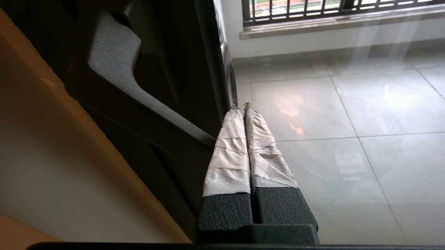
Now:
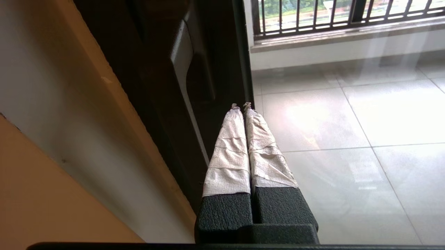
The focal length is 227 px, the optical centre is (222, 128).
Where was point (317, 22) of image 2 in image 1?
[308, 8]
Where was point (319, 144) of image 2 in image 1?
[306, 134]
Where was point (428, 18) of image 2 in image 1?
[419, 7]
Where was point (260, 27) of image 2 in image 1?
[250, 13]
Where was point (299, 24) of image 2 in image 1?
[290, 10]
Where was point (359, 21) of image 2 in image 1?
[350, 8]
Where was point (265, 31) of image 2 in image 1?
[254, 17]
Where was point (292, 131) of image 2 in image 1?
[280, 121]
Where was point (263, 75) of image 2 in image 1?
[251, 62]
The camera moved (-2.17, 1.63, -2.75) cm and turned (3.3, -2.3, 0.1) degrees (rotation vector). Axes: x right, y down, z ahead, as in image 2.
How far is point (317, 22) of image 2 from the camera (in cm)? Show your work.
Match in image 1: (308, 8)
Lens distortion: small
With the camera's turn undone = (308, 8) rotated by (-3.3, 2.3, -0.1) degrees = (316, 22)
Disparity in x = 316 - 317 = -1 px, too small to triangulate
Depth: about 167.5 cm
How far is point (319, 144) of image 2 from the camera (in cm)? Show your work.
Match in image 1: (306, 134)
Lens distortion: small
With the camera's turn undone = (306, 134) rotated by (-3.3, 2.3, -0.1) degrees = (317, 147)
Disparity in y = 147 - 144 = 3 px, too small to triangulate
Depth: about 133.9 cm
